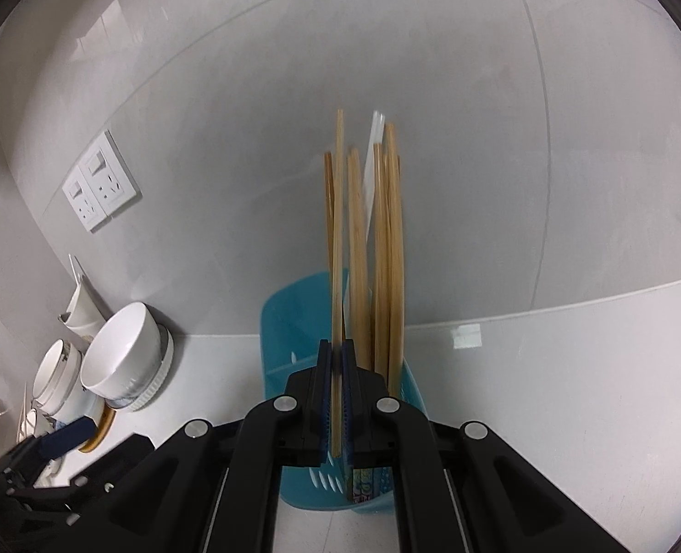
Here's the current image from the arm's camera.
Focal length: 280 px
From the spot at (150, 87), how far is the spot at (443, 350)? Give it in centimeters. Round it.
~38 centimeters
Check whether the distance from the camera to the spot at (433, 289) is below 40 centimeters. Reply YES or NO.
YES
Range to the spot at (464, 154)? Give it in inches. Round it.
~7 inches
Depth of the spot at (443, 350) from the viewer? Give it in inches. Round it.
~11 inches
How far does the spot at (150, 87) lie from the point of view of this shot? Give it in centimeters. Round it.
~16 centimeters
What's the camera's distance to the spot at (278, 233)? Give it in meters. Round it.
~0.25 meters
